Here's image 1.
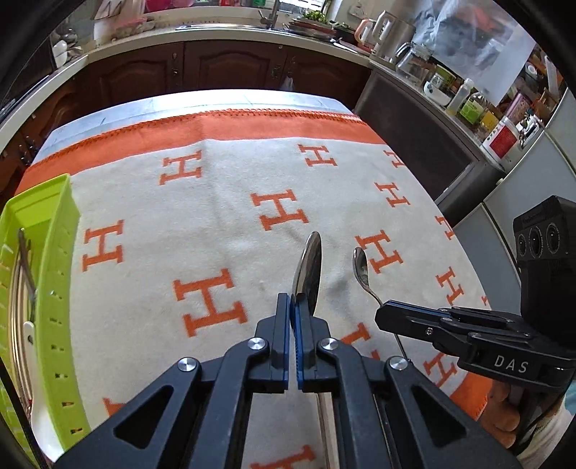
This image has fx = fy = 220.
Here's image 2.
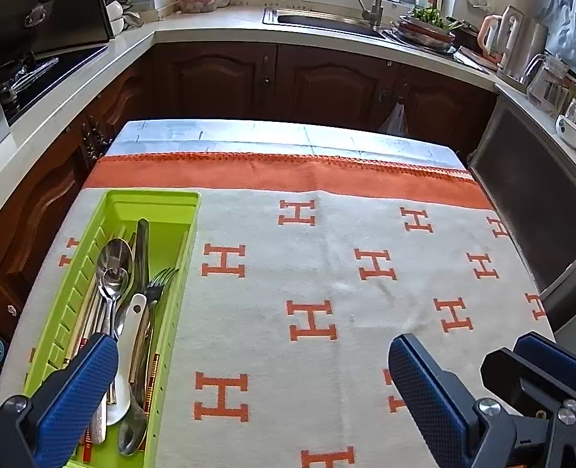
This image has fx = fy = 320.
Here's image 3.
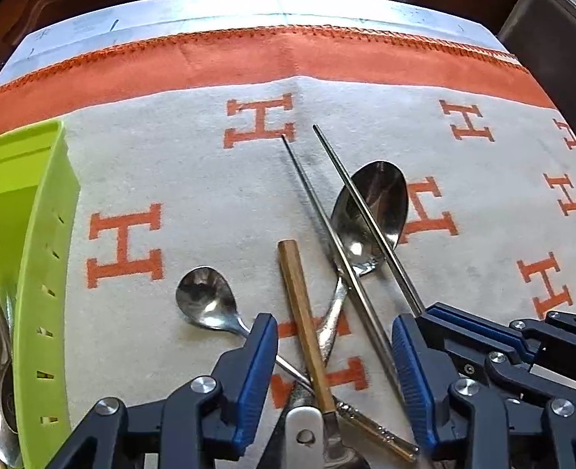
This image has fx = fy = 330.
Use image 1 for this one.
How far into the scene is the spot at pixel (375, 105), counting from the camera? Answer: The spot at pixel (375, 105) sits about 71.7 cm away.
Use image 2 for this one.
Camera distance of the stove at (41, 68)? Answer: The camera is 48.7 cm from the stove at (41, 68).
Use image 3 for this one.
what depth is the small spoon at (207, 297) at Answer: Depth: 15.1 cm.
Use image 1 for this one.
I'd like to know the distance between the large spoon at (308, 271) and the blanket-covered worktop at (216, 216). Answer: Estimated: 10.5 cm.
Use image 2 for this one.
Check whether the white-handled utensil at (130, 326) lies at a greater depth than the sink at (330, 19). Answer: no
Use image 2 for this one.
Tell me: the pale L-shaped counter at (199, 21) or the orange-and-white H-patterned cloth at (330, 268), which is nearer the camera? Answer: The orange-and-white H-patterned cloth.
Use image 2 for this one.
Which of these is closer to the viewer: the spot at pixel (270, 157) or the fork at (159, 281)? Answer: Looks like the fork at (159, 281).
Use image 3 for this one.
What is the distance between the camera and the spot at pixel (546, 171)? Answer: Roughly 22.9 cm.
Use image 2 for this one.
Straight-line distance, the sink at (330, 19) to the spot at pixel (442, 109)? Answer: Estimated: 57.3 cm.
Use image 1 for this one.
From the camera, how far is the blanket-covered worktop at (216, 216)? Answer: 18.9 cm or so.
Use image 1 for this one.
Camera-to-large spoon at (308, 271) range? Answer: It's 12.8 cm away.
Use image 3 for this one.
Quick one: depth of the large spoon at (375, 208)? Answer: Roughly 16.8 cm from the viewpoint.
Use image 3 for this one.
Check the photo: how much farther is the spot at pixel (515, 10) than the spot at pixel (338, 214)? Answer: I'd say 41.2 cm.
